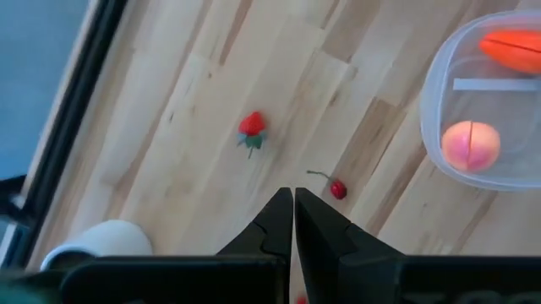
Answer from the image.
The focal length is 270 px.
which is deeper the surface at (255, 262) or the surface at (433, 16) surface at (433, 16)
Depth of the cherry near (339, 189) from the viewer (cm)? 32.8
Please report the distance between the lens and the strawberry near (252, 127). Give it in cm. 30.6
